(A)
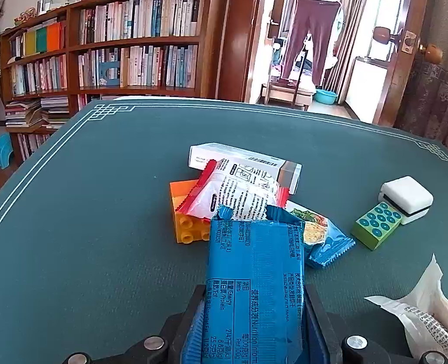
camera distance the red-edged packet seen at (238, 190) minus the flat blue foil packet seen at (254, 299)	76 mm
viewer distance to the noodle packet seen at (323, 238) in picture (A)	184 mm
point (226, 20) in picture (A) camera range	1147 mm
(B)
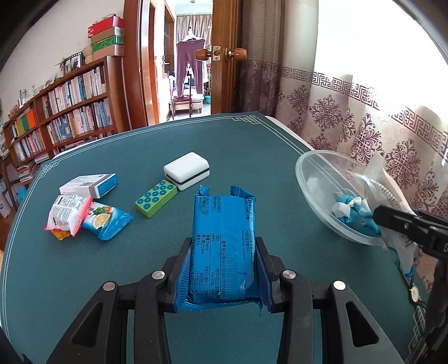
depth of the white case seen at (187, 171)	249 mm
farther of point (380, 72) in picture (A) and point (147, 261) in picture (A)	Point (380, 72) in picture (A)
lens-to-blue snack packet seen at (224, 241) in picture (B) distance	107 mm
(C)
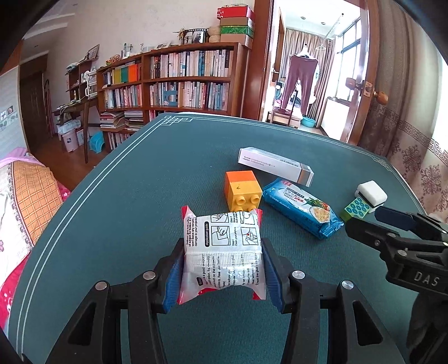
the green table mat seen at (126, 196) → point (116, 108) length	1786 mm
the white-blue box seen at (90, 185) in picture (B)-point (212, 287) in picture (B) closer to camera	Point (212, 287) in picture (B)
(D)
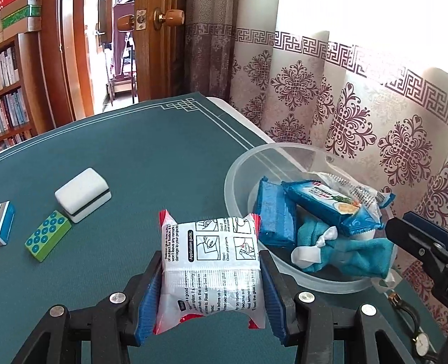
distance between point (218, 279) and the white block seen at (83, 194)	199 mm
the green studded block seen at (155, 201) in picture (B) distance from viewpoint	220 mm
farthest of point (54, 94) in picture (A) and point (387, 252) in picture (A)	Point (54, 94) in picture (A)
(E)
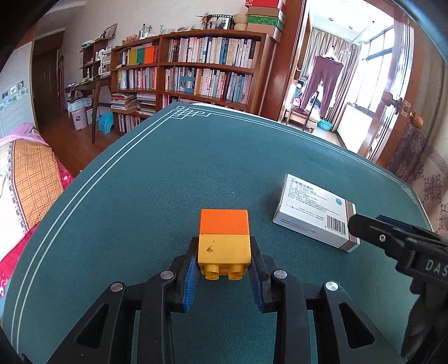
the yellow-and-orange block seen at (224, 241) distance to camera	102 mm
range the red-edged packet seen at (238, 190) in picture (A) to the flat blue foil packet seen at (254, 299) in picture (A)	86 mm
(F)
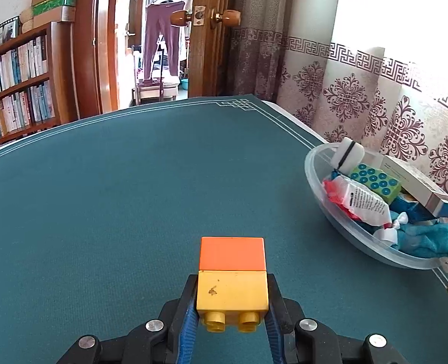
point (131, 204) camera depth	231 mm
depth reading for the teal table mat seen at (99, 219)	210 mm
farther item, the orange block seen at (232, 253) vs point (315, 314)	Point (315, 314)
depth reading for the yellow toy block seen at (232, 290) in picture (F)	92 mm
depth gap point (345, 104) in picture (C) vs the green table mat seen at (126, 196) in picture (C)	2097 mm
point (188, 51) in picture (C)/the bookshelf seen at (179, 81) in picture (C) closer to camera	Point (188, 51) in picture (C)
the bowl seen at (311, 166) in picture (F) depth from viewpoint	254 mm
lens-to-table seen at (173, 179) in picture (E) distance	190 mm
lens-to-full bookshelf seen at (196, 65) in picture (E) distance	935 mm
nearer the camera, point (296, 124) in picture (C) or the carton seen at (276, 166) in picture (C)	The carton seen at (276, 166) in picture (C)
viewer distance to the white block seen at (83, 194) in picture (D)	209 mm
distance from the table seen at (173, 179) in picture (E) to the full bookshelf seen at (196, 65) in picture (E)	1180 mm
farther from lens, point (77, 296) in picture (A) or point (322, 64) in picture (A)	Point (322, 64) in picture (A)
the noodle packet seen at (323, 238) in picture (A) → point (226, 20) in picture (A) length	1279 mm
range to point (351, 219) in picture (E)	119 mm
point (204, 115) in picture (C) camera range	442 mm
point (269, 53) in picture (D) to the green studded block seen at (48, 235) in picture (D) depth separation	457 mm
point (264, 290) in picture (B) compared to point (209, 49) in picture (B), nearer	Point (264, 290) in picture (B)
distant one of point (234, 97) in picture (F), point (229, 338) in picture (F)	Point (234, 97) in picture (F)
